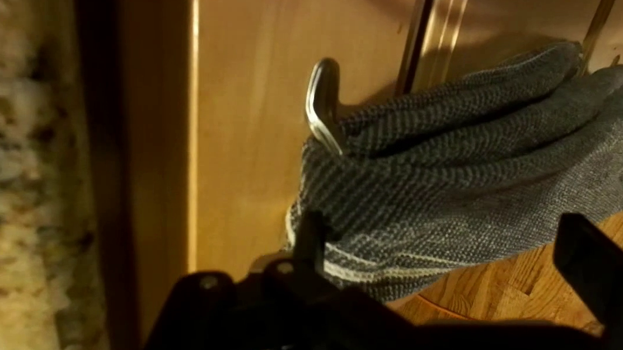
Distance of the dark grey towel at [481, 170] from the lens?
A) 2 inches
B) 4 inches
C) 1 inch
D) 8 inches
D) 8 inches
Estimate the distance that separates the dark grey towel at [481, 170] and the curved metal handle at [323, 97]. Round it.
3 inches
